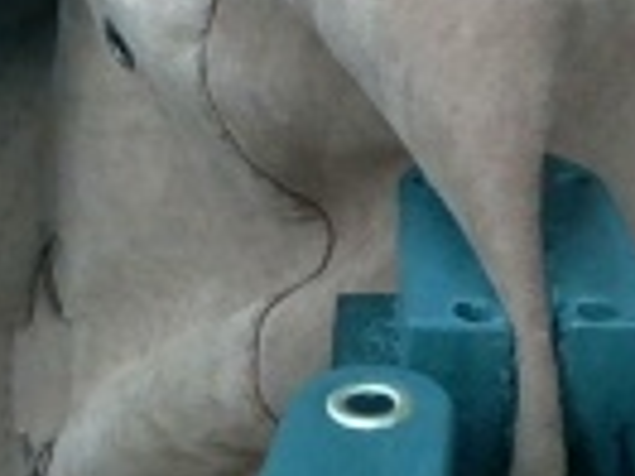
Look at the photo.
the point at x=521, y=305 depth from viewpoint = 9 centimeters.
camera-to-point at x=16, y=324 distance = 18 centimeters.
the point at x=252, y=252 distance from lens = 14 centimeters.
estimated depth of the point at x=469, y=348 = 8 centimeters.
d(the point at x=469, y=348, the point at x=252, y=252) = 6 centimeters.
